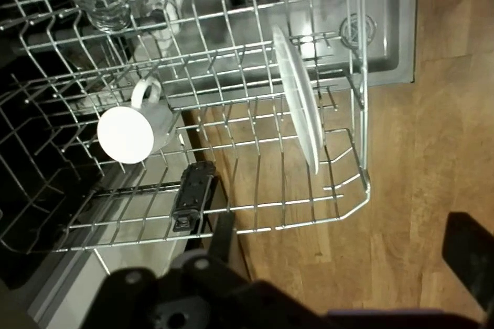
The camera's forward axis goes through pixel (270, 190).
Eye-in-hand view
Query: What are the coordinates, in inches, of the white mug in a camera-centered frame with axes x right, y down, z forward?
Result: (-7.4, -3.3, 21.2)
